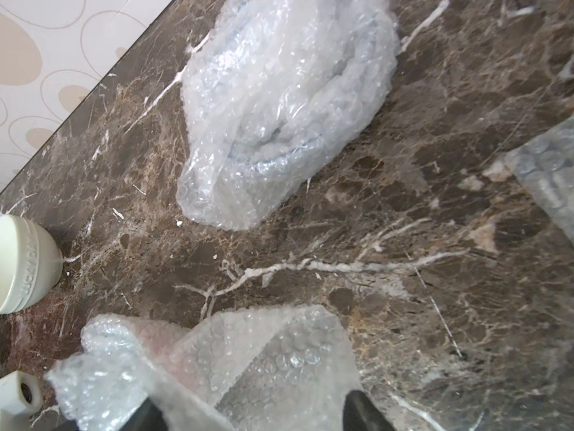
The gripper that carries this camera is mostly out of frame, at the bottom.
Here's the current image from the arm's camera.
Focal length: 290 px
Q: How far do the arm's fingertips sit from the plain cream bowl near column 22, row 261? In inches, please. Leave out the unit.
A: 14.0
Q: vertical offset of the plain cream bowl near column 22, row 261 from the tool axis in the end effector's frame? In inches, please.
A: down: 3.1
